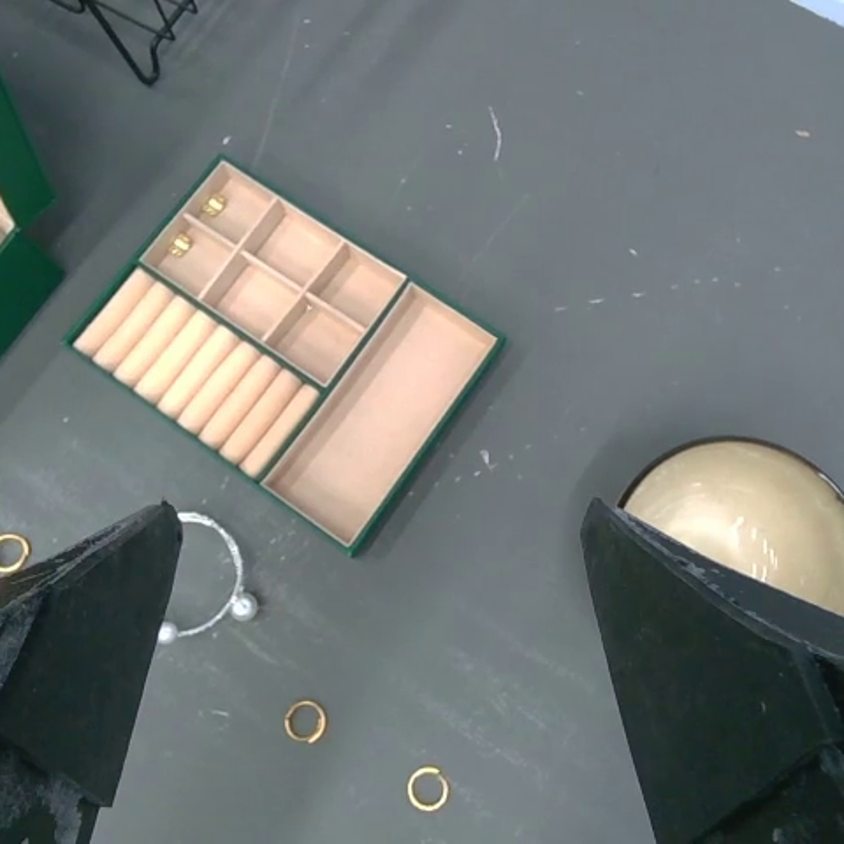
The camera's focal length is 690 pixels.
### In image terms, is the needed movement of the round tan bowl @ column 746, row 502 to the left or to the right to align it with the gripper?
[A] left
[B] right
[A] left

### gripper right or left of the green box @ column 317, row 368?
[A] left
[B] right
[B] right

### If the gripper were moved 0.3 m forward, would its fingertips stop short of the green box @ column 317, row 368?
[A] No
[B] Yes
[A] No

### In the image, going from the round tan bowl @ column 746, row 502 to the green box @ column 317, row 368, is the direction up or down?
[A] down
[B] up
[B] up

